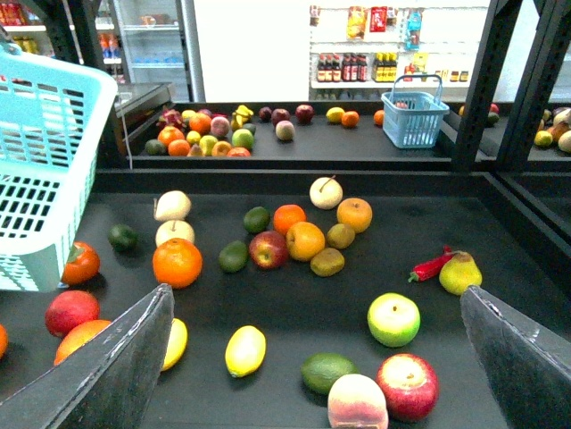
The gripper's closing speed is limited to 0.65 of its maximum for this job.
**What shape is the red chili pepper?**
It is long and thin, narrowing to a point at one end.

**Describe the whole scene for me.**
Many different fruits and vegetables are scattered over a dark surface, with more piled up behind a ledge. Light blue baskets stand at the left and toward the back. Shelves of bottles and packaged goods line the background, and dark gripper fingers show at the lower corners.

**how far is it the shelf located at x=410, y=223 to the lemon located at x=245, y=350
Roughly is fine.**
56 centimeters

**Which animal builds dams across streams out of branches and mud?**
The beaver

**I'd like the distance from the camera to the lemon located at x=245, y=350. Roughly is fine.**
53 centimeters

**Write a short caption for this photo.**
A gripper reaches toward assorted produce on a dark display in a shop-like setting.

**the depth at the spot at pixel x=302, y=216? Roughly is fine.**
84 centimeters

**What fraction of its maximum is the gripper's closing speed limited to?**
The closing speed is limited to 0.65 of its maximum.

